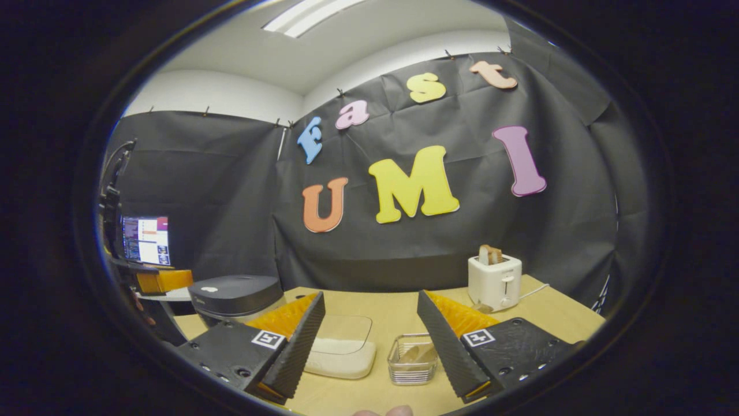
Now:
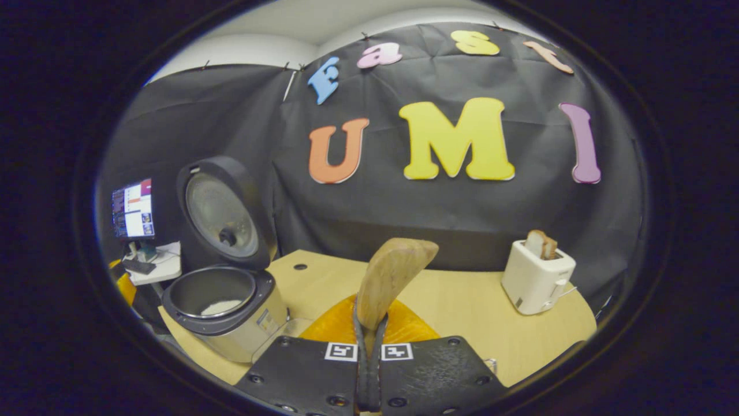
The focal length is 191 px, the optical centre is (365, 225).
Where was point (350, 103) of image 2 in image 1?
[332, 162]
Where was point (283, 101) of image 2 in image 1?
[278, 160]
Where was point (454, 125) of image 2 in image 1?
[408, 175]
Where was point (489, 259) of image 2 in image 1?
[456, 276]
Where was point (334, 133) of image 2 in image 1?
[322, 191]
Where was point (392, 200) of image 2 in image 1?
[369, 240]
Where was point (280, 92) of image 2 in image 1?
[274, 149]
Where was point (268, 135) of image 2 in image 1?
[268, 190]
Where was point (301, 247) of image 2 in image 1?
[300, 285]
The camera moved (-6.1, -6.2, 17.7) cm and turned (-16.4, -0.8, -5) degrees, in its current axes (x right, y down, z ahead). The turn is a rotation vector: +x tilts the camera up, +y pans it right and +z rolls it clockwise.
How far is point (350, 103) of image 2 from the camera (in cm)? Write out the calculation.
Match in image 1: (332, 162)
Lens distortion: too large to triangulate
Depth by eye ≈ 71.1 cm
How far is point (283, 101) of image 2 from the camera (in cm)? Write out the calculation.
Match in image 1: (278, 160)
Lens distortion: too large to triangulate
Depth by eye ≈ 89.1 cm
